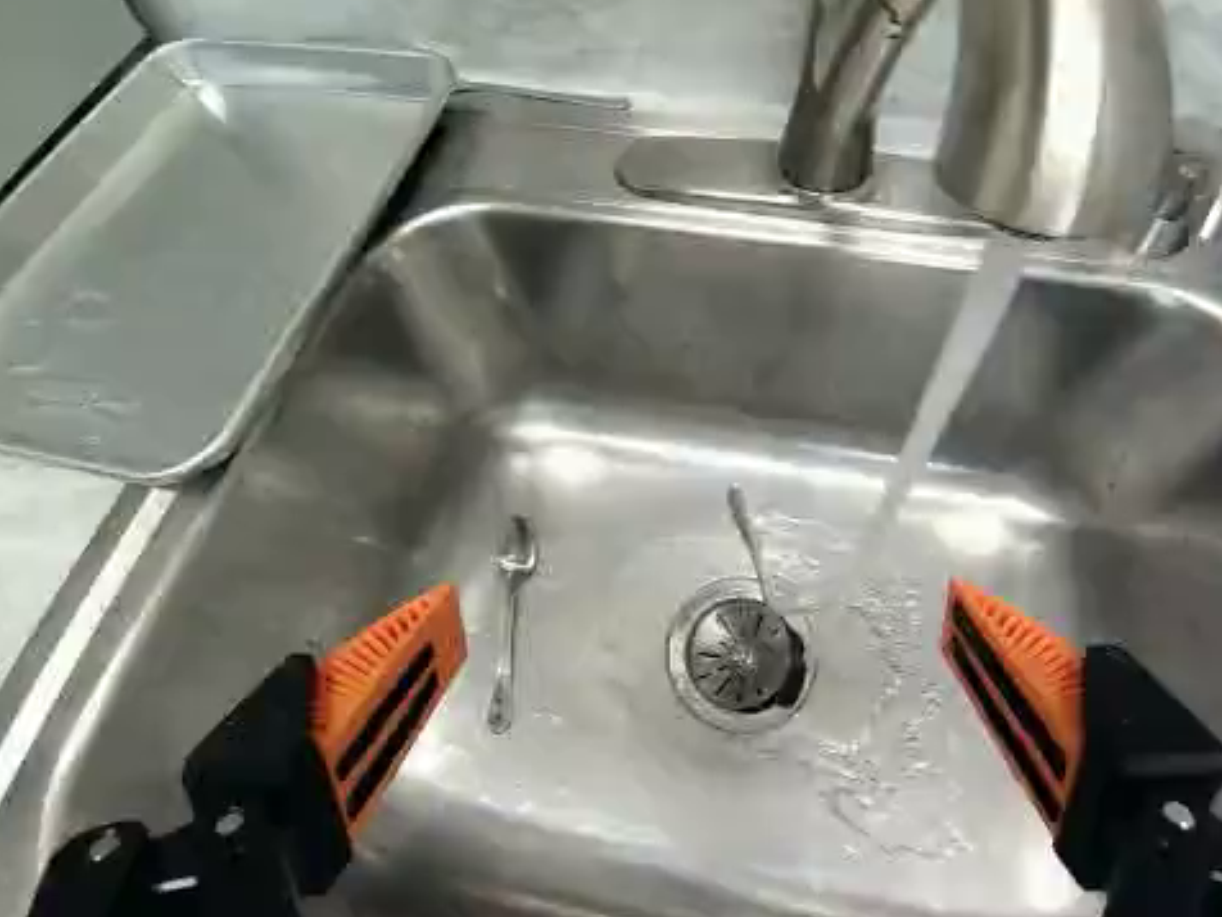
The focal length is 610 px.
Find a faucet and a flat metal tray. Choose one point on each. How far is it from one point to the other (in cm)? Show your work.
Faucet: pixel (1056, 50), depth ~ 13.1 cm
Flat metal tray: pixel (178, 265), depth ~ 36.5 cm
Offset across the image ~ 39.2 cm
Depth offset = 36.5 - 13.1 = 23.4 cm
Total distance = sqrt(offset across the image**2 + depth offset**2) = sqrt(39.2**2 + 23.4**2) = 45.7 cm
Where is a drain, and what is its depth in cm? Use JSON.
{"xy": [735, 656], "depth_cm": 47.2}
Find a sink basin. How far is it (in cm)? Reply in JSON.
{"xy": [589, 802], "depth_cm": 42.8}
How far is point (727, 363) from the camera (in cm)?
45.9
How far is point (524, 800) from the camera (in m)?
0.428
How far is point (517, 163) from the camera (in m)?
0.404
